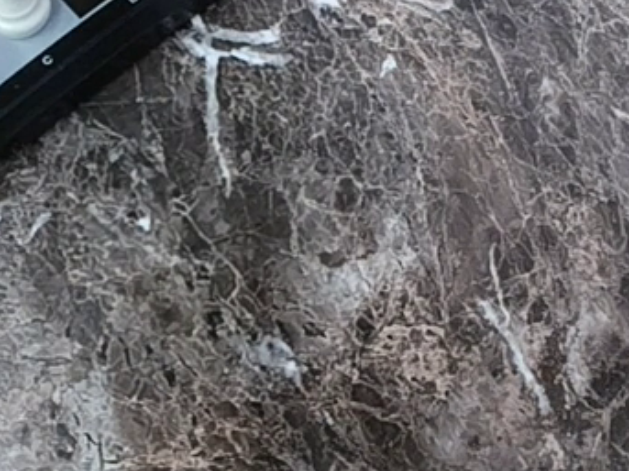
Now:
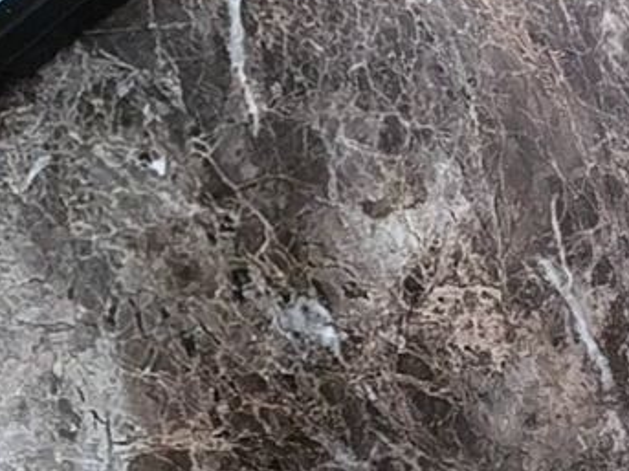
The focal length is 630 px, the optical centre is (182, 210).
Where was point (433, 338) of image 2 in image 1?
[383, 370]
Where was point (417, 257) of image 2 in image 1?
[368, 300]
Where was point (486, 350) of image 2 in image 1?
[431, 381]
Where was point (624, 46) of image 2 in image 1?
[560, 109]
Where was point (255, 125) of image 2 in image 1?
[228, 188]
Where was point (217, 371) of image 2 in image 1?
[194, 399]
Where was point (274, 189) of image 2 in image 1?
[243, 243]
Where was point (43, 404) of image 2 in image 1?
[43, 427]
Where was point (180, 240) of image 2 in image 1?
[163, 287]
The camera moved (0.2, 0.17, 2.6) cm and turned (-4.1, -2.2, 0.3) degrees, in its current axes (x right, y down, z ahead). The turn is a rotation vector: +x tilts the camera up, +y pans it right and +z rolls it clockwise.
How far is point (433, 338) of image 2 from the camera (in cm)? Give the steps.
Match in image 1: (383, 370)
Lens distortion: too large to triangulate
Estimated depth ≈ 15.5 cm
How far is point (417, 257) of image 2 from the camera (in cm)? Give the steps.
Match in image 1: (368, 300)
Lens distortion: too large to triangulate
Estimated depth ≈ 15.7 cm
